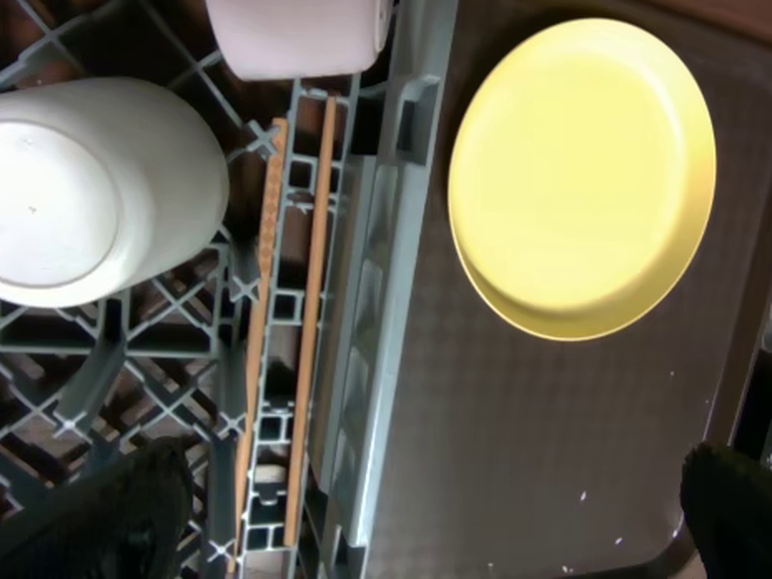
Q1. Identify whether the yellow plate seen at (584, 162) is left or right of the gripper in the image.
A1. Right.

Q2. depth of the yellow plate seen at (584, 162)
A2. 0.328m.

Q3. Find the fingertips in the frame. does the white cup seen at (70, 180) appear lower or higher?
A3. Higher.

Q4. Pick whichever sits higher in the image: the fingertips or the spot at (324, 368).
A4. The spot at (324, 368).

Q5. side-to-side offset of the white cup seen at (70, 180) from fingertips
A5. Left: 0.093m.

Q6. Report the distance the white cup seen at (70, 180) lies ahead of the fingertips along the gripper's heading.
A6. 0.065m.

